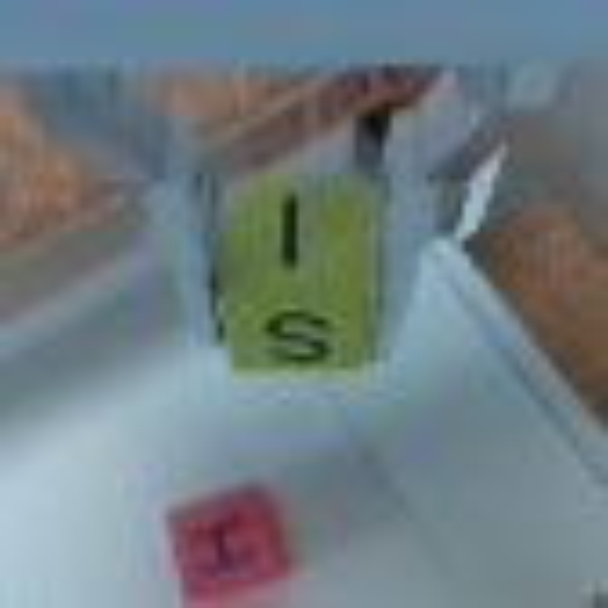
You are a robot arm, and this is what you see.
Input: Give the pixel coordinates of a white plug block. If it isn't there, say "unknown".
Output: unknown
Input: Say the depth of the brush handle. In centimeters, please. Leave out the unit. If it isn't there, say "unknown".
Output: unknown
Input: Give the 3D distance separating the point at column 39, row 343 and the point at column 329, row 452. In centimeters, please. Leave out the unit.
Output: 13.6
